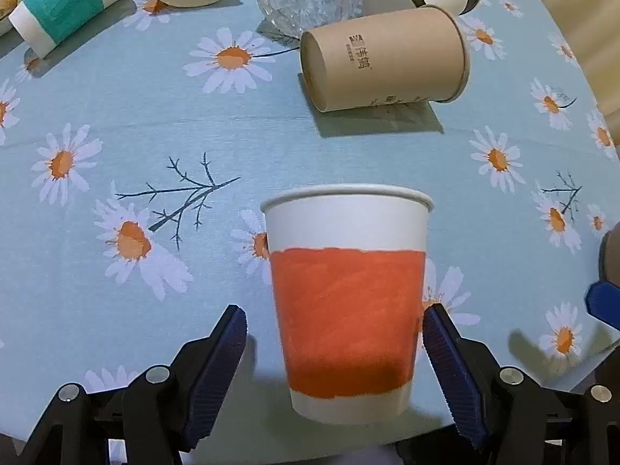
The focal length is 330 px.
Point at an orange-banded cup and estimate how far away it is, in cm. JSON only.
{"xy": [348, 247], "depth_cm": 11.0}
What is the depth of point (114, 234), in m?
0.152
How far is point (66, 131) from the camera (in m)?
0.154
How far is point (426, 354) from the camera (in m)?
0.180
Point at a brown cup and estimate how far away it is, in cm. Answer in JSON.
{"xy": [402, 56], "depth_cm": 16.3}
